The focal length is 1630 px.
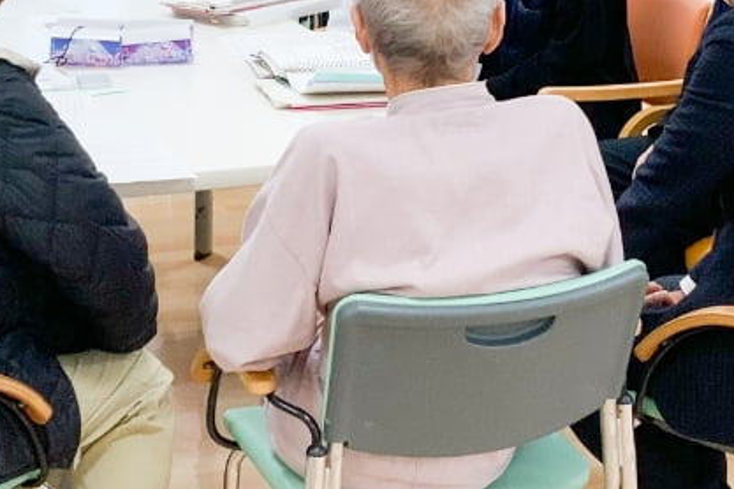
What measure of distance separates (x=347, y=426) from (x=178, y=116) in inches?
45.8

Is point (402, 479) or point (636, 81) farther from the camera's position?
point (636, 81)

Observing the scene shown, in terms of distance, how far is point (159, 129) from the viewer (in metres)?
2.92

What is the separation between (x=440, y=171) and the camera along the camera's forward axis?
205 centimetres

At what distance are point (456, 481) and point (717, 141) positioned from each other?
2.10 ft

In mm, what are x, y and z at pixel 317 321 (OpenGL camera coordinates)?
(-65, -100, -2141)

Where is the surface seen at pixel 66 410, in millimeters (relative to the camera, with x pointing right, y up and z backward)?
(-410, -226, -2223)

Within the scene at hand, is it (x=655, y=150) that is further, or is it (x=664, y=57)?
(x=664, y=57)

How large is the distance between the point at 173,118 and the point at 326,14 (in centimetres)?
183

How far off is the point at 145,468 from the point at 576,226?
0.73m

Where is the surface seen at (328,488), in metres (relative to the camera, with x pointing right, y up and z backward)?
(-0.05, -0.30, -2.04)

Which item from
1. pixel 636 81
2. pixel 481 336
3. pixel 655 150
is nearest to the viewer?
pixel 481 336

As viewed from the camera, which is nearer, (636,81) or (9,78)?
(9,78)

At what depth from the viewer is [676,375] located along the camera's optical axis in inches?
96.3

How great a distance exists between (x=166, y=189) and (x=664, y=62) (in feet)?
5.24

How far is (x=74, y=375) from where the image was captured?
2.34 meters

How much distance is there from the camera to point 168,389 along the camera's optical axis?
2.43 meters

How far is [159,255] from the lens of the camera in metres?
4.51

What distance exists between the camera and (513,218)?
2.10 metres

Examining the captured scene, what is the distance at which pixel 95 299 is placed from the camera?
7.19ft

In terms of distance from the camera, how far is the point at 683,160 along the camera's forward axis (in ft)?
7.92

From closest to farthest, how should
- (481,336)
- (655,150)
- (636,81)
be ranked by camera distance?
1. (481,336)
2. (655,150)
3. (636,81)

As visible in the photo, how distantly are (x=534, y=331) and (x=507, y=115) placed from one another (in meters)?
0.31
